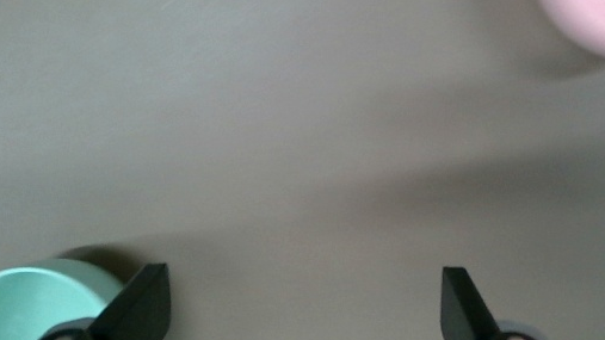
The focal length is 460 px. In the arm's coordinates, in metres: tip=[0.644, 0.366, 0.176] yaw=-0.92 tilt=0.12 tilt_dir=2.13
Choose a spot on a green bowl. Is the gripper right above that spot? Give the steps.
Green bowl: pixel (16, 304)
Going straight down, the gripper lands at: (354, 164)
Gap right in the picture ~ -0.268 m
Gap up in the picture ~ -0.113 m
Picture right, in the arm's axes = (cos(yaw), sin(yaw)) = (cos(-0.92), sin(-0.92)) = (0.606, -0.796)
Picture up, in the arm's axes = (-sin(yaw), cos(yaw)) = (0.796, 0.606)
Move = gap right * picture right + gap up * picture up = -0.268 * (0.606, -0.796) + (-0.113) * (0.796, 0.606) = (-0.252, 0.145) m
Target = tip + move = (0.644, 0.366) + (-0.252, 0.145) = (0.392, 0.511) m
Distance to move = sqrt((-0.252)**2 + 0.145**2) = 0.291 m
Lined up (within 0.02 m)? 0.291 >= 0.02, so no
